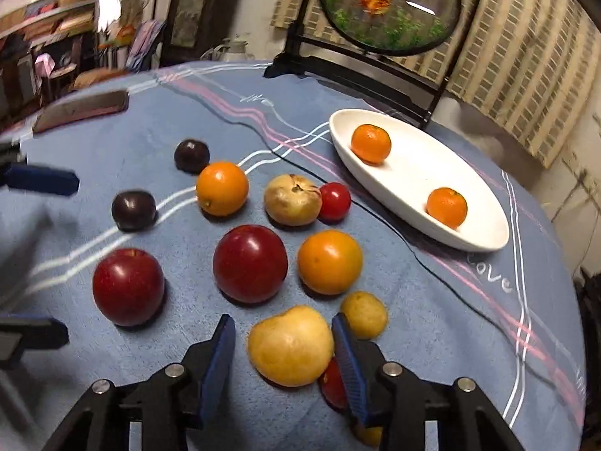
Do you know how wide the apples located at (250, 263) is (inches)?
1.5 inches.
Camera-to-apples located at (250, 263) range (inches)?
4.8 inches.
